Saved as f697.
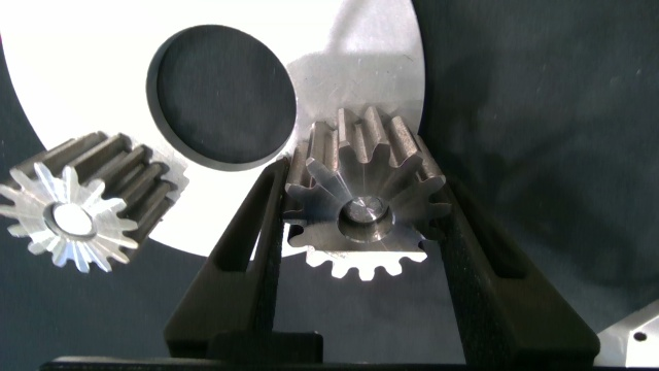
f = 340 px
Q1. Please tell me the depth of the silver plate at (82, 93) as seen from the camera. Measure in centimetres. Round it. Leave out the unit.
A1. 11

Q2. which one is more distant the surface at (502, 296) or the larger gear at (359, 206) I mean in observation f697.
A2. larger gear at (359, 206)

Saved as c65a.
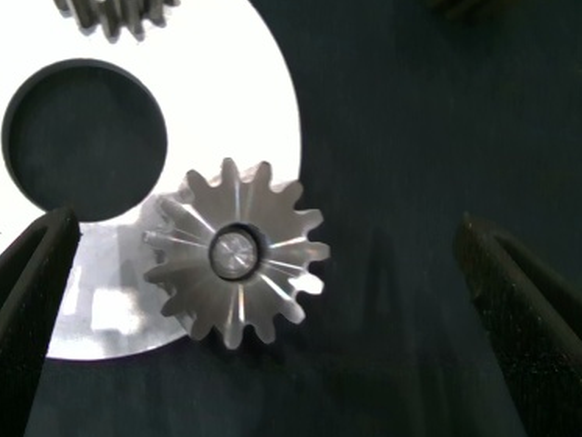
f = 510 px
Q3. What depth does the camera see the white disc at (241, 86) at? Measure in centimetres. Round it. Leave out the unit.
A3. 17

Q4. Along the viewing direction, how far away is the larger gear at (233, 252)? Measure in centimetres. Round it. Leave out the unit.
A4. 13

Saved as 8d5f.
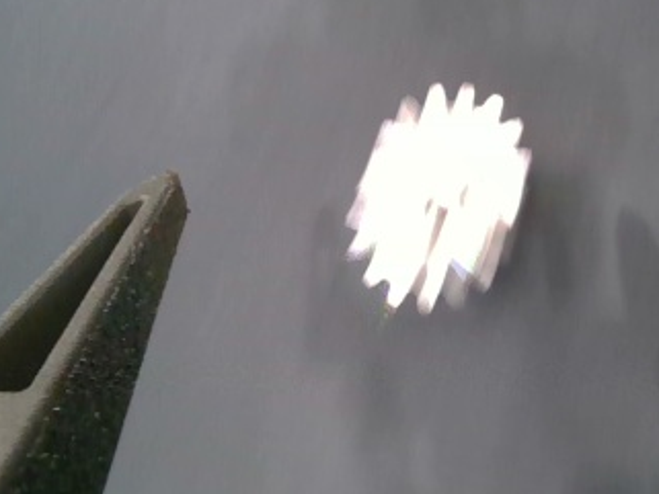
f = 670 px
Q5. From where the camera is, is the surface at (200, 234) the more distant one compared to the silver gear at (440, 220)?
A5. Yes

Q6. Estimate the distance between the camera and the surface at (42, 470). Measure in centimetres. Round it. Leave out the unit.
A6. 8

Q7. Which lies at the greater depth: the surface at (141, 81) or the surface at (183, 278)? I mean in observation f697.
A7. surface at (183, 278)

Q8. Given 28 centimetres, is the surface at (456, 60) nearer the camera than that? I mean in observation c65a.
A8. Yes

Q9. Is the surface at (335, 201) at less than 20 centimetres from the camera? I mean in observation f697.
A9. Yes

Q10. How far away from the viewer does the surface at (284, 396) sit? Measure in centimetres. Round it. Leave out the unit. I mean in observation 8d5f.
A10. 25

